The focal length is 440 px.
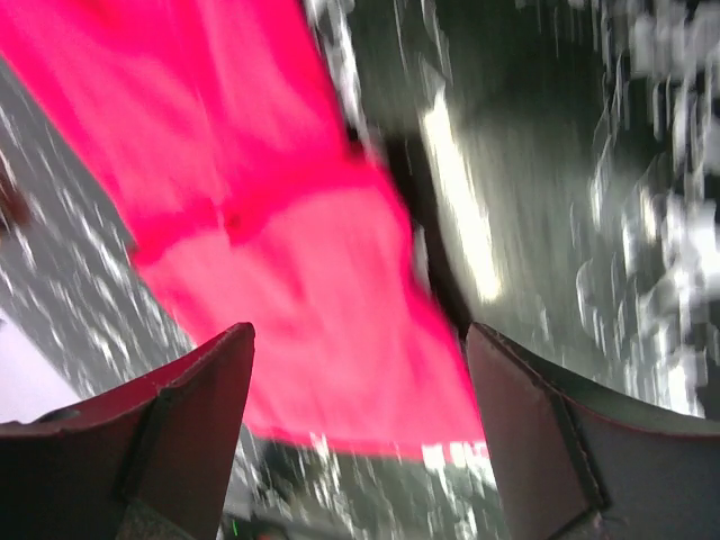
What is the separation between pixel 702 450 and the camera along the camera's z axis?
1.83 inches

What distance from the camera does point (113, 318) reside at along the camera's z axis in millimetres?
495

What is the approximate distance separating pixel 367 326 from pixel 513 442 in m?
0.160

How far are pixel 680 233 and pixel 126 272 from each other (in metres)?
0.431

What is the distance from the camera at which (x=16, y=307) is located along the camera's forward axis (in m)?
0.642

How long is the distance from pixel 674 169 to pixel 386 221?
0.388 ft

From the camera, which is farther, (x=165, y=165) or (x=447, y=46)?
(x=165, y=165)

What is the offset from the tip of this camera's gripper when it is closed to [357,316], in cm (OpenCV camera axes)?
(-0.3, 0.5, 11.0)

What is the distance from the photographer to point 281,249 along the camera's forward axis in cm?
25.4

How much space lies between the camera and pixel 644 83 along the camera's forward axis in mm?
155

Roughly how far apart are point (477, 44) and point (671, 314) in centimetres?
14.5

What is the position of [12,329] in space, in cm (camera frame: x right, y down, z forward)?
(-56.5, 8.7, 69.9)

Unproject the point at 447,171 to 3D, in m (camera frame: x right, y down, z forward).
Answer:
(0.039, -0.049, 0.209)

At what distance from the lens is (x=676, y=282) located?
0.616ft

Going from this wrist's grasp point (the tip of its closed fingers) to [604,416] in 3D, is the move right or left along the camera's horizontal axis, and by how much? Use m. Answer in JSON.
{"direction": "right", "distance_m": 0.041}

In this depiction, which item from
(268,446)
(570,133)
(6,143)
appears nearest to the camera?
(570,133)

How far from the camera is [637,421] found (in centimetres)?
6.7

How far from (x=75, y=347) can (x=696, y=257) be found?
704 mm

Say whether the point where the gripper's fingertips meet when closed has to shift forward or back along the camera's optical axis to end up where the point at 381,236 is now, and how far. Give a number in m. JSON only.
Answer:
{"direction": "forward", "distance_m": 0.071}

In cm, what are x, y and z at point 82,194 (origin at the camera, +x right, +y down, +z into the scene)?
(-24.3, -6.9, 37.5)

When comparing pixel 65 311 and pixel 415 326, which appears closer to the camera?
pixel 415 326

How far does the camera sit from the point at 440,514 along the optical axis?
0.396m

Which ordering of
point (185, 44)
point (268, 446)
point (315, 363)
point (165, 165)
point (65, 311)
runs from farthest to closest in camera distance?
point (65, 311)
point (268, 446)
point (315, 363)
point (165, 165)
point (185, 44)

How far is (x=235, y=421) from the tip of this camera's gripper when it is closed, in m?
0.048

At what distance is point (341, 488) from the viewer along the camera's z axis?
1.523 feet

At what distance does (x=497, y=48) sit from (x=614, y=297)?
12.3cm
